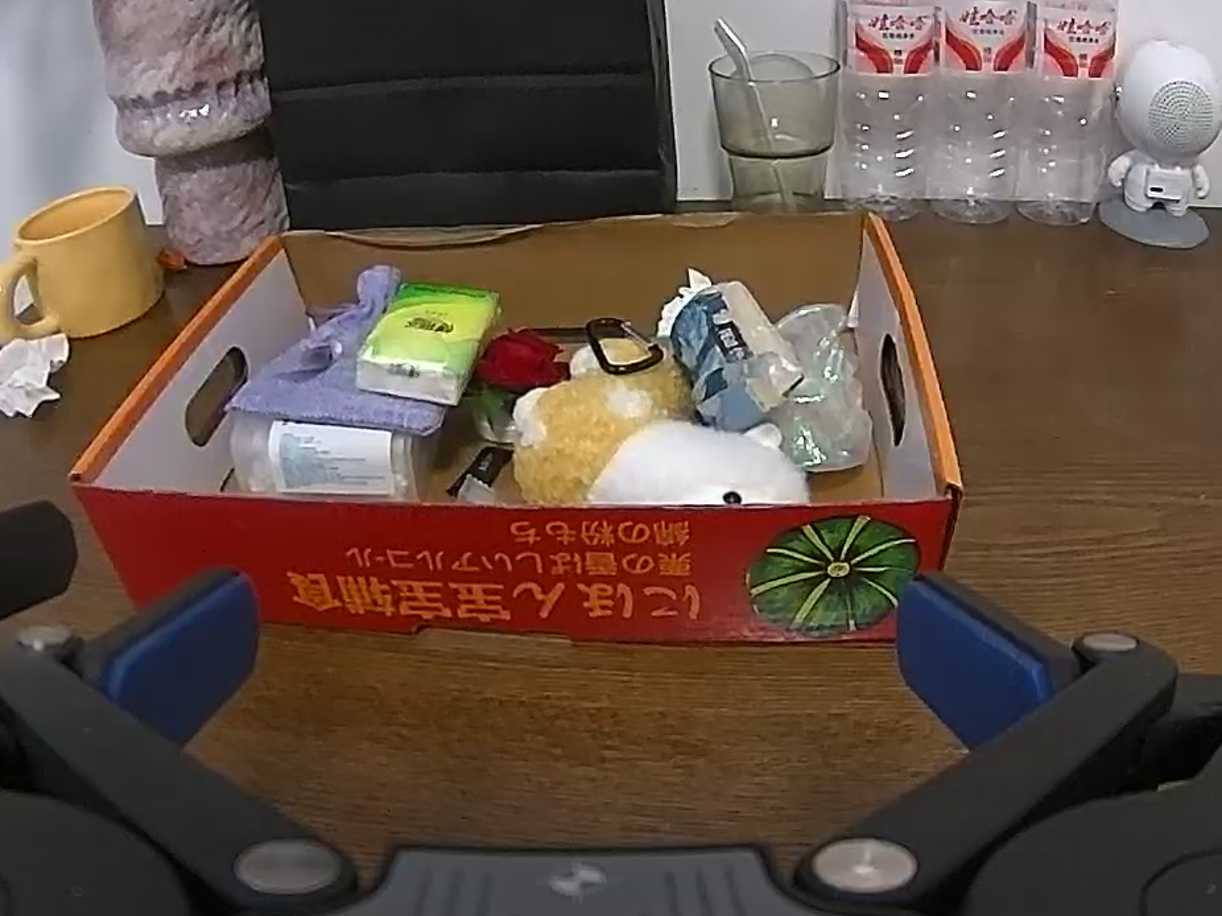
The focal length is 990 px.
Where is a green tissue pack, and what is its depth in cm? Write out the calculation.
Pixel: (432, 338)
Edges: (373, 329), (480, 351)
Apparent span = √((480 − 373)² + (351 − 329)²) = 109 px
Physical span ≈ 4.9 cm
Depth = focal length × physical span / apparent span = 990 × 4.9 / 109 = 44.5 cm
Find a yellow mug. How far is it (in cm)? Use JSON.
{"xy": [77, 261], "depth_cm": 58.5}
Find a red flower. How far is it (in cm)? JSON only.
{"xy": [521, 359], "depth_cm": 44.1}
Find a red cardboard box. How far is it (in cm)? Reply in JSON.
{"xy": [446, 590], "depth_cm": 34.2}
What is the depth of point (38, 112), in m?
0.779
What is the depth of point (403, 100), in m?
0.593
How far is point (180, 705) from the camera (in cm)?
10.3
